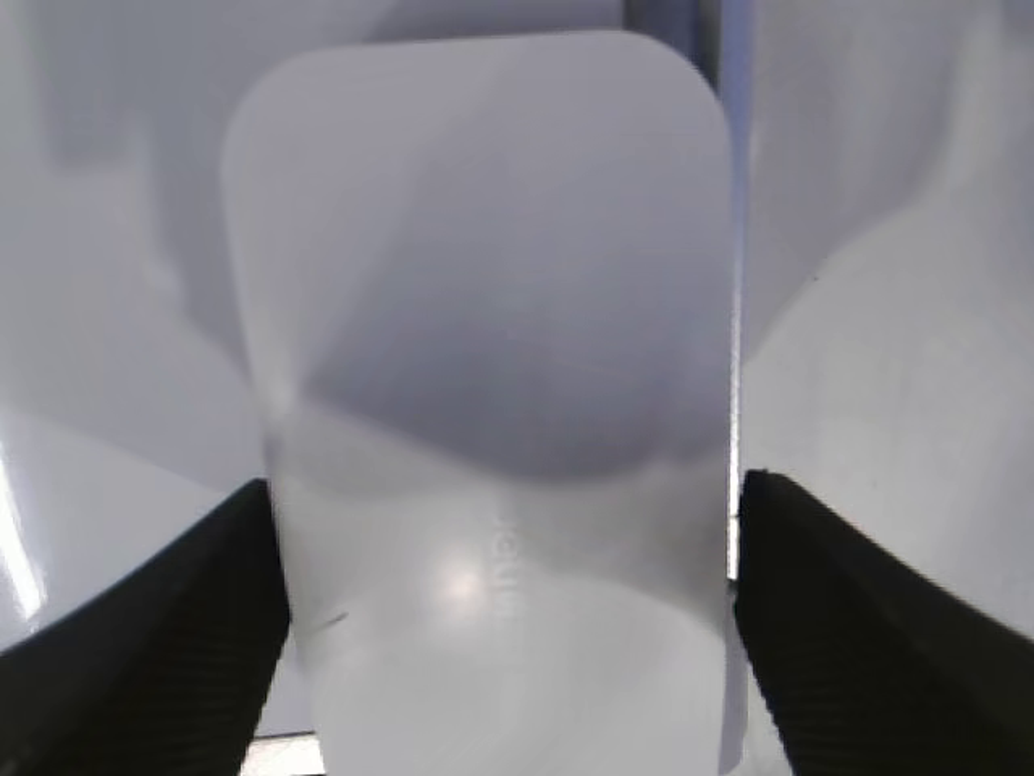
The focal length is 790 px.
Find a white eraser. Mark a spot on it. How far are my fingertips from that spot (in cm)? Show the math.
Where the fingertips would meet: at (513, 525), depth: about 12.1 cm
White eraser: at (487, 372), depth: about 10.3 cm
Ahead = object depth - fingertip depth = 10.3 - 12.1 = -1.8 cm
Right of the fingertips: about -0.3 cm
Down from the fingertips: about -2.4 cm
Total distance = sqrt(ahead^2 + right^2 + down^2) = sqrt((-1.8)^2 + (-0.3)^2 + (-2.4)^2) = 3.0 cm
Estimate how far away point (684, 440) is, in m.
0.107
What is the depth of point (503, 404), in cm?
10.4
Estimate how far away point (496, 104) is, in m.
0.095
